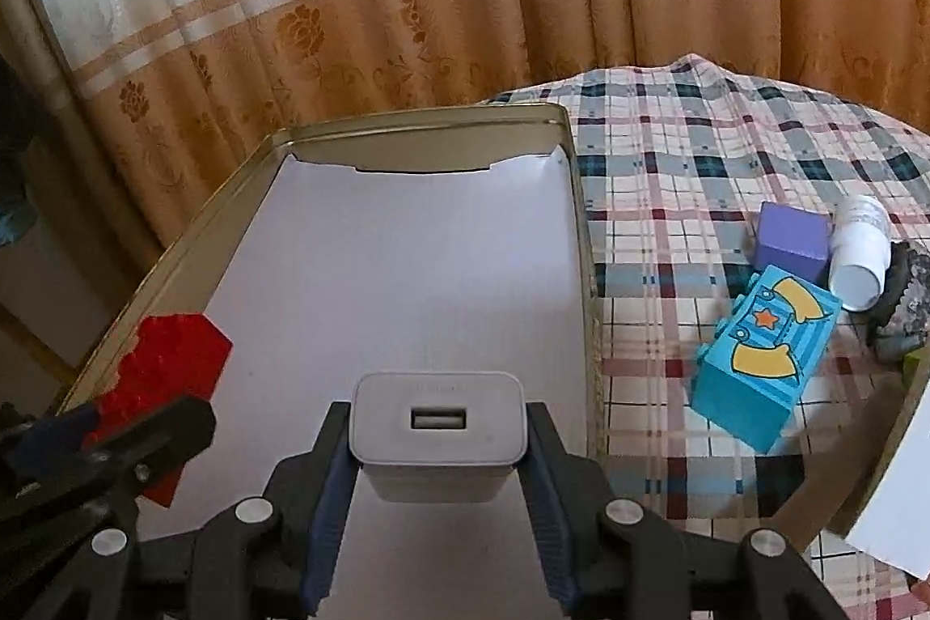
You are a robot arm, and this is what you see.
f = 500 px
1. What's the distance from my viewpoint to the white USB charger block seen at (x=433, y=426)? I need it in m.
0.110m
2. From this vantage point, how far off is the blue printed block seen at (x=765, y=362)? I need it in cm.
14.2cm
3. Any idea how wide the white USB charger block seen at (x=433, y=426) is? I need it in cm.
3.9cm
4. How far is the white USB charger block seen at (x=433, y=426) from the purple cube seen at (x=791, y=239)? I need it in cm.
19.8cm
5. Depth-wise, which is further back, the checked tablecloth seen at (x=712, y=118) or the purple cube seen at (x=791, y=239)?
the checked tablecloth
